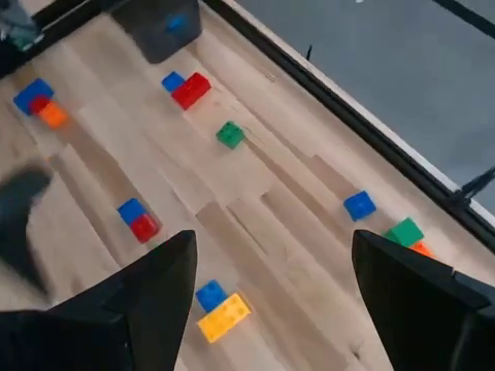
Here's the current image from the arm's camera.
- distance gripper fingertips→the green cube brick at x=230, y=135?
Options: 72.1 cm | 43.0 cm
- 43.0 cm
